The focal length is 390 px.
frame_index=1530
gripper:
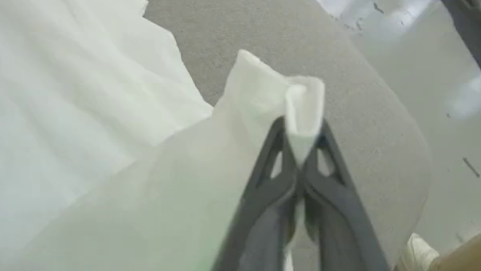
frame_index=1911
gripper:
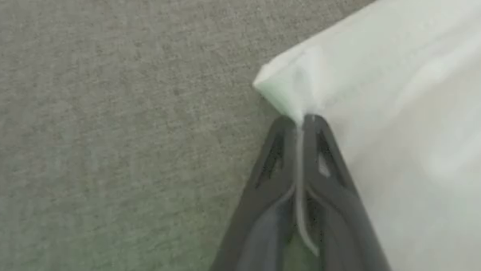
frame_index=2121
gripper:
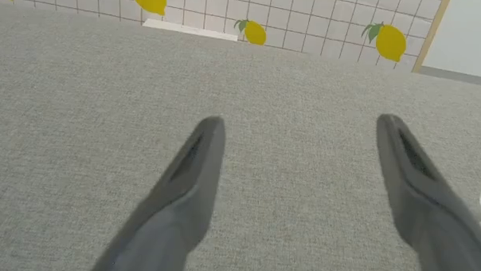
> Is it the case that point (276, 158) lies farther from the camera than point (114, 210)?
yes
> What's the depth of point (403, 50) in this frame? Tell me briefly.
Point (403, 50) appears at a camera distance of 93.5 centimetres.
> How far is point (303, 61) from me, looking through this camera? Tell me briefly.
The camera depth at point (303, 61) is 40.8 centimetres.
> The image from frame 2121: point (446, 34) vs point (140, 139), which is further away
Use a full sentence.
Given point (446, 34) and point (140, 139), the farther one from the lens is point (446, 34).
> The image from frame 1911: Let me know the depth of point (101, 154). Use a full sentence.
Seen from the camera, point (101, 154) lies at a depth of 9.8 centimetres.
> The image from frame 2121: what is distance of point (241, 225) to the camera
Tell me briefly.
The camera sees point (241, 225) at a depth of 23.2 centimetres.
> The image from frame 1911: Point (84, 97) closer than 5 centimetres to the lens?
no
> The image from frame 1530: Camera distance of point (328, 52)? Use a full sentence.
The estimated depth of point (328, 52) from the camera is 43.0 centimetres.
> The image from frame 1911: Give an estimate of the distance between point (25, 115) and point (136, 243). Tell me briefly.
The estimated distance from point (136, 243) to point (25, 115) is 4.6 centimetres.
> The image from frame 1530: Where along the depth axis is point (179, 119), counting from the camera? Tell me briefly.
Measured from the camera, point (179, 119) is 27.7 centimetres away.
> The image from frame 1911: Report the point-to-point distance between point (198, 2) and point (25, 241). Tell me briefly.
The distance separating point (198, 2) and point (25, 241) is roughly 7.4 centimetres.
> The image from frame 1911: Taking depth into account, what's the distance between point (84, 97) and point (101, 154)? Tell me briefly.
Going straight from point (84, 97) to point (101, 154) covers 1.7 centimetres.
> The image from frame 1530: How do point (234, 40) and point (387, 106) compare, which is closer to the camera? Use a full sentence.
Point (234, 40) and point (387, 106) differ in depth, and the closer of them is point (234, 40).
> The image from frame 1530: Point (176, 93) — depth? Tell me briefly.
Point (176, 93) appears at a camera distance of 28.6 centimetres.
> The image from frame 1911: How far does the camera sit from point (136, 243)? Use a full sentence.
The estimated depth of point (136, 243) from the camera is 8.9 centimetres.
